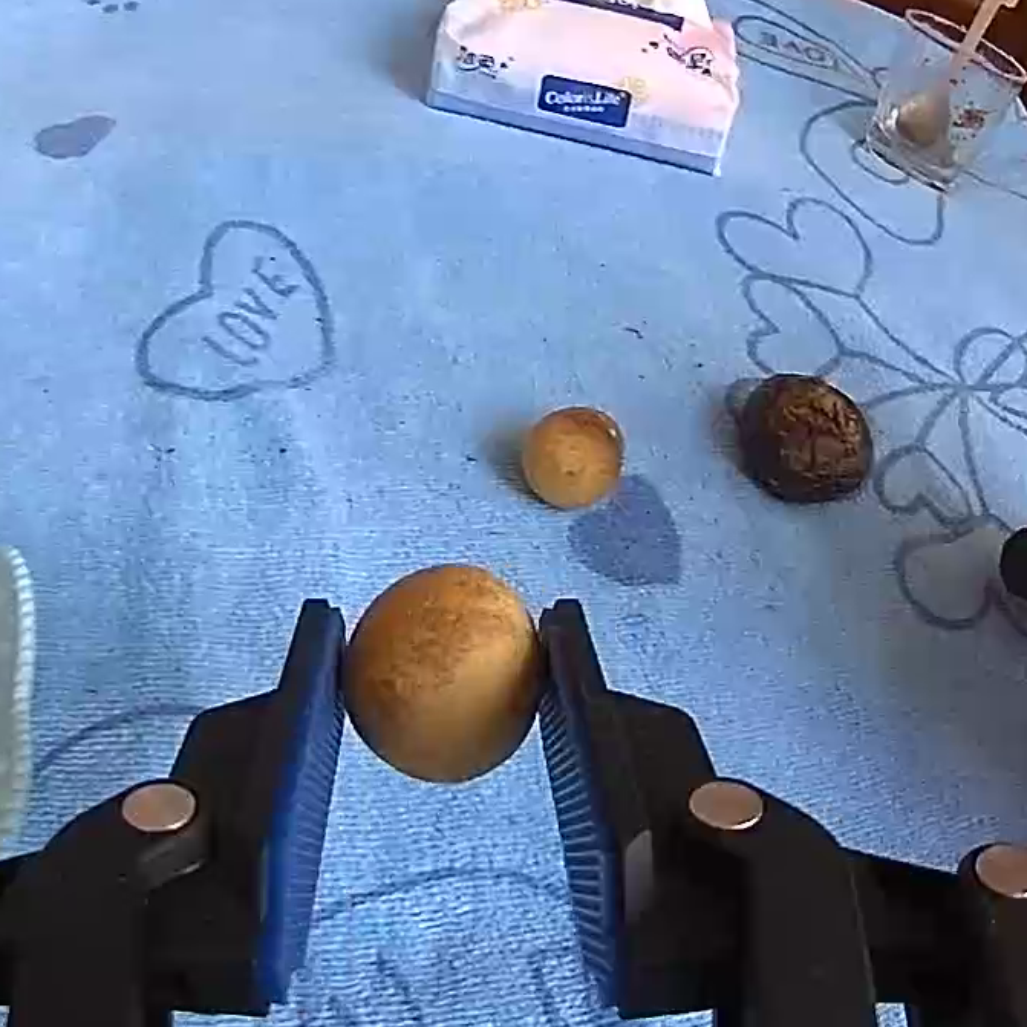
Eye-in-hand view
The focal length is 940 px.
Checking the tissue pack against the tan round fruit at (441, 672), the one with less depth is the tan round fruit.
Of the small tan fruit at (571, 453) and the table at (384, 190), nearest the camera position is the small tan fruit.
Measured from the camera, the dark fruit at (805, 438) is 25 cm away.
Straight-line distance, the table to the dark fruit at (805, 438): 17 cm.
